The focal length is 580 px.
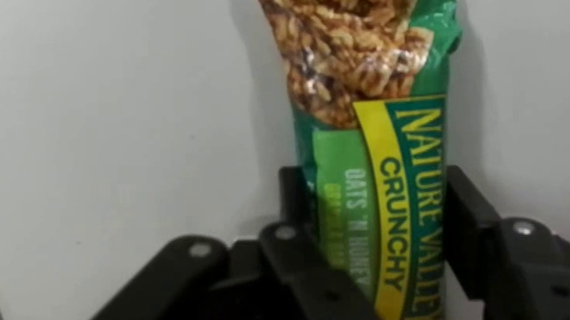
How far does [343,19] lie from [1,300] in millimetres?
140

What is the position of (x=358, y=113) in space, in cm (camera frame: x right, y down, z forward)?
(1.9, -1.2, 14.8)

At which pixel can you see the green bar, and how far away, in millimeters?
(355,45), 146 millimeters

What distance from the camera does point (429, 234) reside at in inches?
6.08

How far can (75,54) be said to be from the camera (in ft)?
0.550

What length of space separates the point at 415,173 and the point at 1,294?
0.448 ft

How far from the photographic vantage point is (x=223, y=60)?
0.168 meters

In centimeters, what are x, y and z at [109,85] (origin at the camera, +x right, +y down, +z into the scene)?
(-5.2, -2.2, 17.0)

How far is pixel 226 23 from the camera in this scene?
16.5 cm

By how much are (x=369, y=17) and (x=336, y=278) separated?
74 mm

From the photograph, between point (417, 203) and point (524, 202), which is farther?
point (524, 202)

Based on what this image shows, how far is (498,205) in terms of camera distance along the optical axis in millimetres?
177

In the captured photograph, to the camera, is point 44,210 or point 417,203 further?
point 44,210

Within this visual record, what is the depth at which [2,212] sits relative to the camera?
17.9 centimetres

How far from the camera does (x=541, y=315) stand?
0.094 metres

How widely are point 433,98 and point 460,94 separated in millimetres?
25

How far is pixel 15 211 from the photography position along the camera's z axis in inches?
7.05
